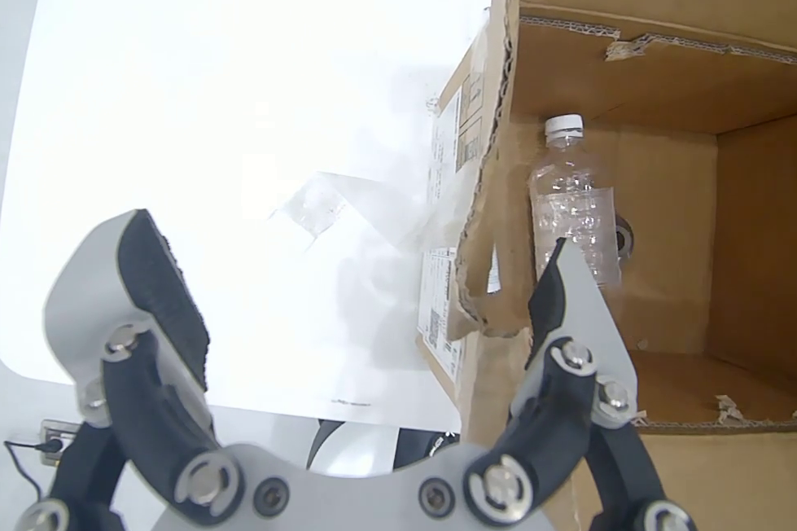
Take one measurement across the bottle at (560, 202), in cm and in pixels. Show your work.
Physical span: about 7.0 cm
Edge pixels: (530, 205), (613, 197)
Apparent span = sqrt((613 - 530)^2 + (205 - 197)^2) = 83 px
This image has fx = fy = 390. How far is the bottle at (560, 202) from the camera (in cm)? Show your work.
Distance from the camera = focal length * physical span / apparent span = 390 * 7.0 / 83 = 32.9 cm
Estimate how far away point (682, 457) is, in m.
0.20
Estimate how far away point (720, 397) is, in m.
0.24
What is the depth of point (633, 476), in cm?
7.5
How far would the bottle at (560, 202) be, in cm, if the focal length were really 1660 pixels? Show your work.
Distance from the camera = focal length * physical span / apparent span = 1660 * 7.0 / 83 = 140.0 cm
